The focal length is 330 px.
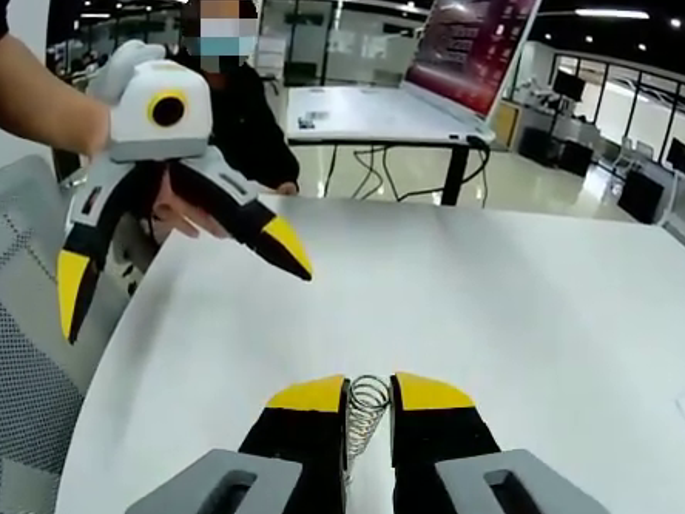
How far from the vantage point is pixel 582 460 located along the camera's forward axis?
170mm

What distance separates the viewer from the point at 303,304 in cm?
31.3

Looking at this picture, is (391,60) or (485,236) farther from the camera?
(391,60)

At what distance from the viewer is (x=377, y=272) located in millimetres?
366

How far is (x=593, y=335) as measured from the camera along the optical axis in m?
0.289

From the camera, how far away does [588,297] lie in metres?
0.349

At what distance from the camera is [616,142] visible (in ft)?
12.762

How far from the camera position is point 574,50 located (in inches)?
158.80

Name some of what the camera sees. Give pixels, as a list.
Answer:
- spring (367, 412)

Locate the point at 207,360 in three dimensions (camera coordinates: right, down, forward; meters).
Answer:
(-0.110, 0.085, 0.243)

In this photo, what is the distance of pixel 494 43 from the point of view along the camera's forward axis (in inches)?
13.04

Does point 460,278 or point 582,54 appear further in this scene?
point 582,54

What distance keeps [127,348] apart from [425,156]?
353.8cm

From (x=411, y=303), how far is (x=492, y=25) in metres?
0.386

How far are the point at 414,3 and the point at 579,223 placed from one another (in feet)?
18.504

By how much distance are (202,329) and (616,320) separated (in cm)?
47.7

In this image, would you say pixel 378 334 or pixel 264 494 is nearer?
pixel 264 494

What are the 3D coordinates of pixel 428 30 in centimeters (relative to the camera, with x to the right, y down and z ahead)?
(16.6, -44.7, 52.1)
